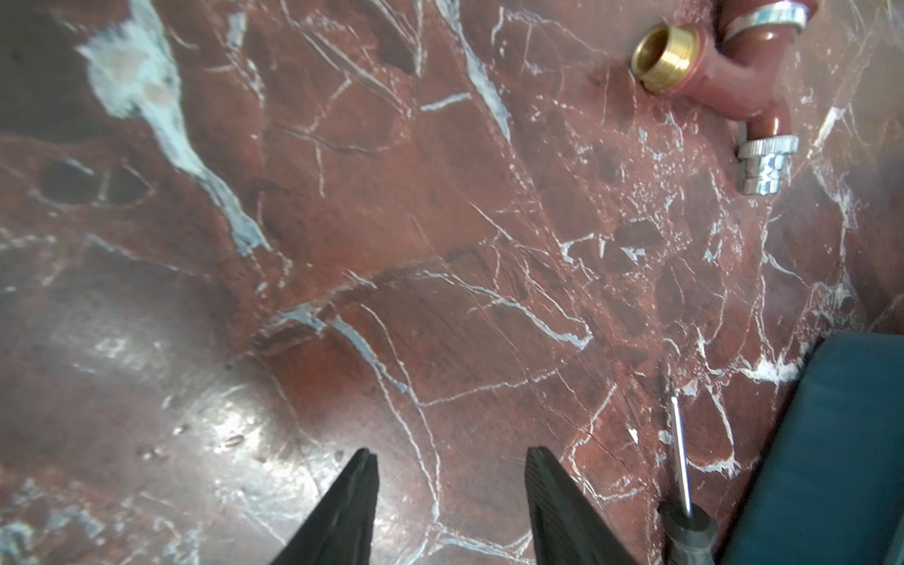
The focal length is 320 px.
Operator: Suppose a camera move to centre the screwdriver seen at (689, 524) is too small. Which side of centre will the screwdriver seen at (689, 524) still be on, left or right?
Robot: Right.
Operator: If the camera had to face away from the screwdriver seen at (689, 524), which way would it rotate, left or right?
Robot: Left.
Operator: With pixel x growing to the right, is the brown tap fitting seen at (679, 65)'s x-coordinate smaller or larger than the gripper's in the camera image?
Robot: Larger.
